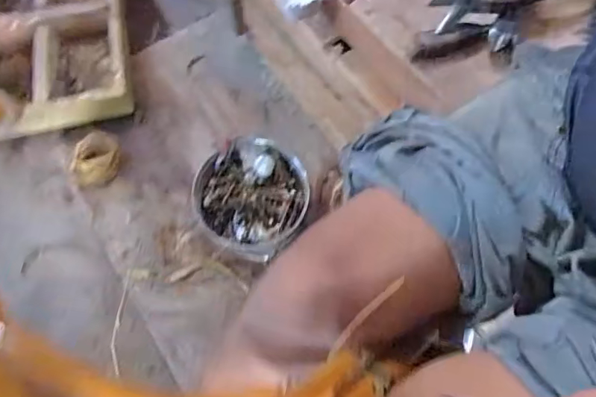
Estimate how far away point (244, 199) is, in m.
0.712
